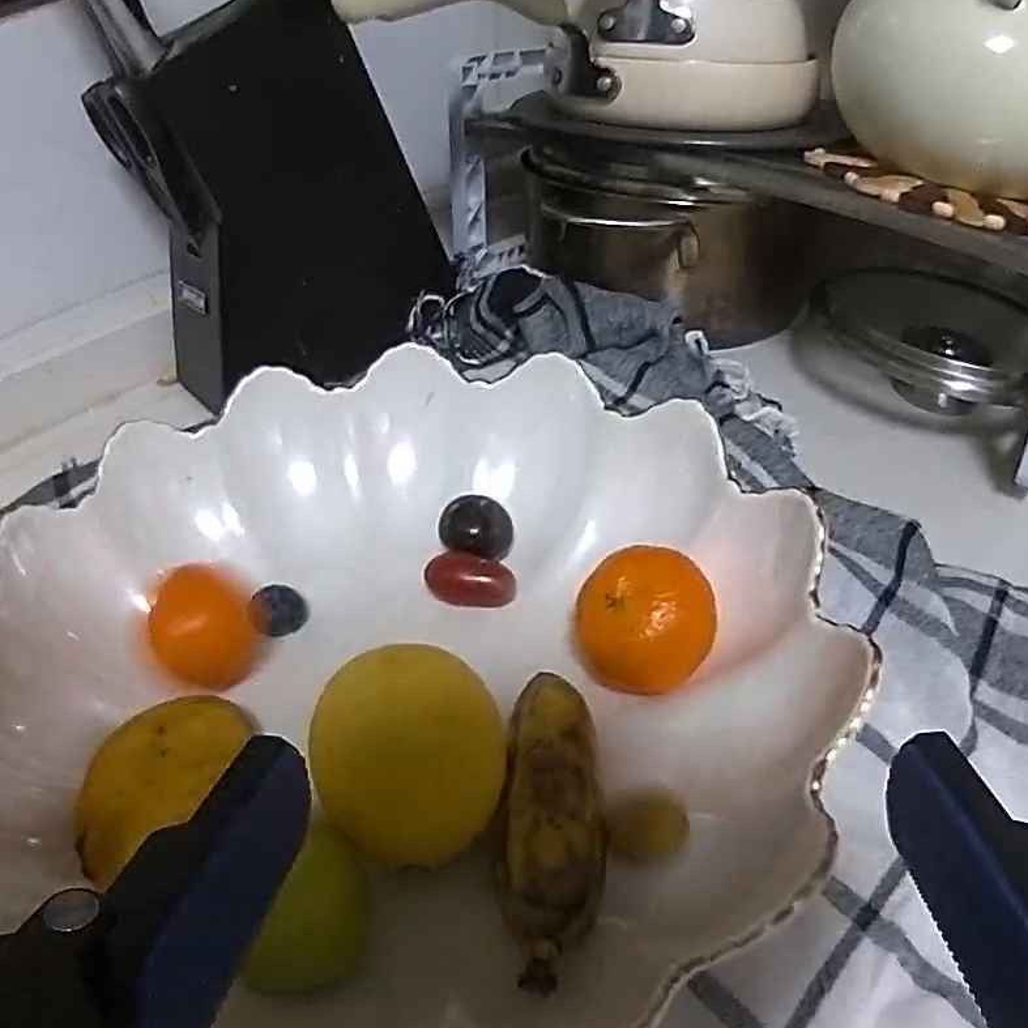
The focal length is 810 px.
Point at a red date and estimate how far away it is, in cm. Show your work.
Location: (472, 583)
Opposite edges: (423, 579), (515, 579)
Span in pixels = 515 - 423 = 92 px
Actual span ≈ 3.5 cm
Depth = focal length × actual span / span in pixels = 810 × 3.5 / 92 = 30.8 cm
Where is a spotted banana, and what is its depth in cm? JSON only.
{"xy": [550, 815], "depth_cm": 19.8}
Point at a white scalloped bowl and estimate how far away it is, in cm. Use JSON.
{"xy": [378, 443], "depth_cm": 32.1}
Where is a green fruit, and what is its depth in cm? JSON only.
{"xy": [312, 920], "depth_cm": 16.5}
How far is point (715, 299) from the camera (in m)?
0.462
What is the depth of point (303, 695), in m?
0.264
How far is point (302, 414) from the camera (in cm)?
31.4
